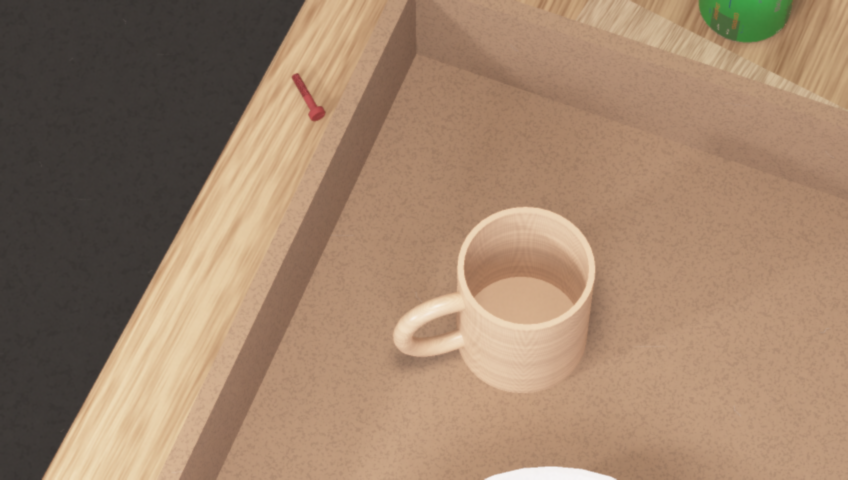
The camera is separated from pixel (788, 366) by 1.31 m.
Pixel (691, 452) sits 1.29 m from the camera.
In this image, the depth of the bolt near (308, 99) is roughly 1.38 m.
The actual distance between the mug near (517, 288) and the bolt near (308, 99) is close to 0.16 m.
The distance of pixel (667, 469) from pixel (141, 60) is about 1.05 m.
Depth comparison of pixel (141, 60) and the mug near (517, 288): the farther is pixel (141, 60).
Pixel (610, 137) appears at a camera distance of 1.37 m.
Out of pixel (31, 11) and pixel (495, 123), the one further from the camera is pixel (31, 11).
